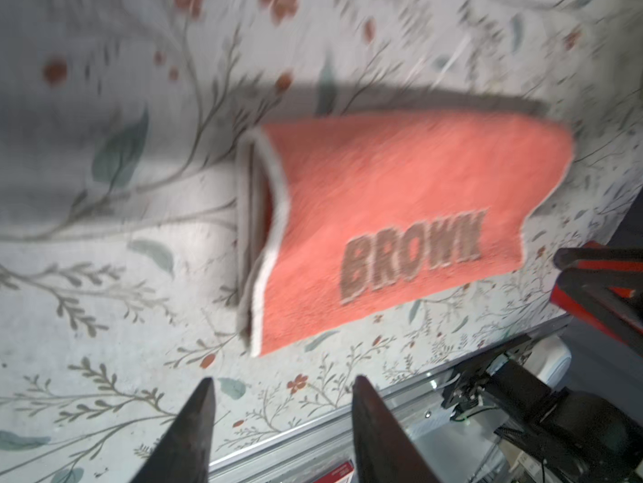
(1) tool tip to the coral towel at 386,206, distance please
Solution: 111 mm
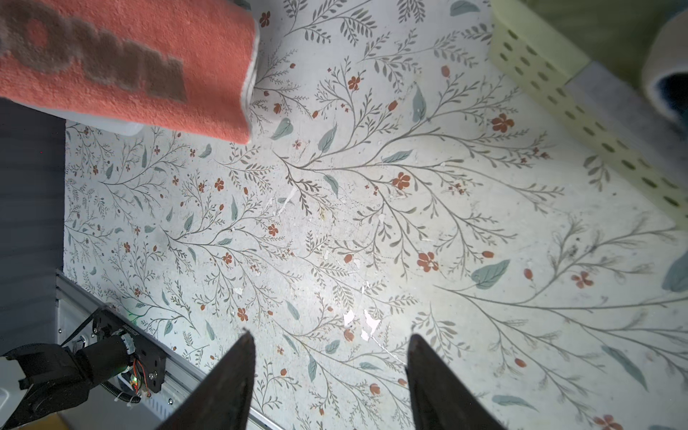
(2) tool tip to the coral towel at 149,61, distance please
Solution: 248 mm
